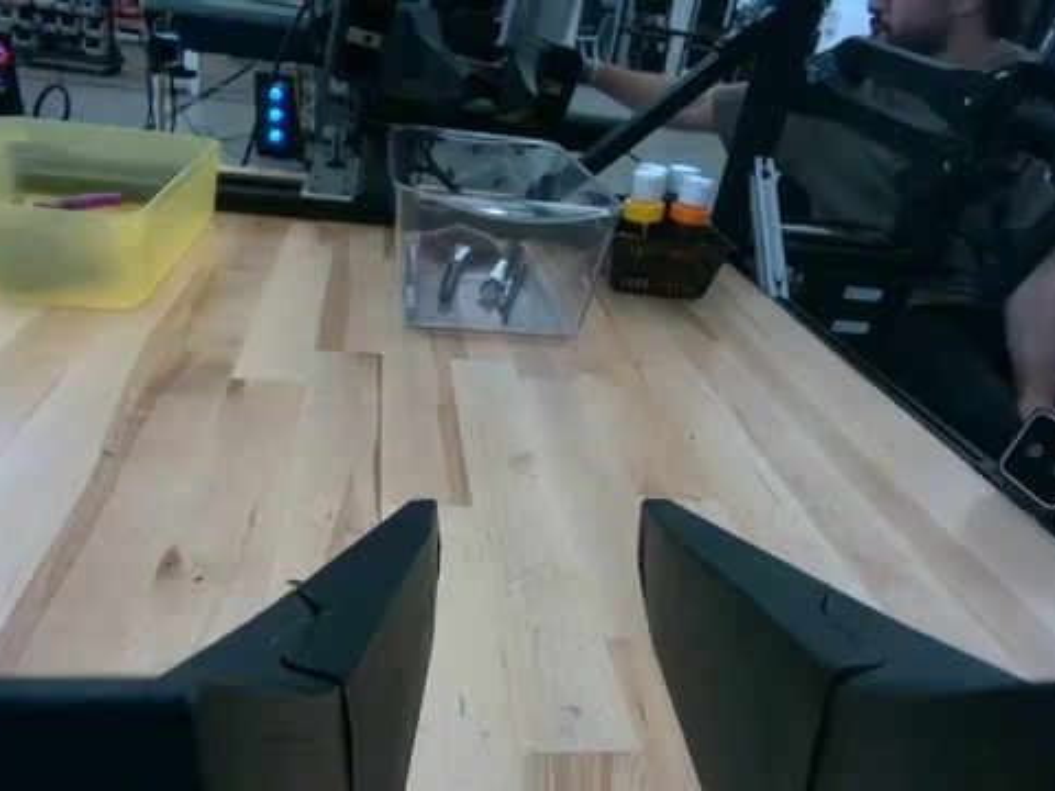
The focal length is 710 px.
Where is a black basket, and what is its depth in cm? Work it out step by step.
Location: (660, 266)
Edge pixels: (672, 240), (672, 297)
Apparent span = 297 - 240 = 57 px
True span ~ 5.1 cm
Distance = focal length * true span / apparent span = 710 * 5.1 / 57 = 63.5 cm
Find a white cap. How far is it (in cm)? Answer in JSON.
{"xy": [695, 194], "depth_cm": 59.7}
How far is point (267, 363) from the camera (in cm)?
43.7
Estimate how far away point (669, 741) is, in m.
0.243
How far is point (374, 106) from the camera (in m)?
0.661
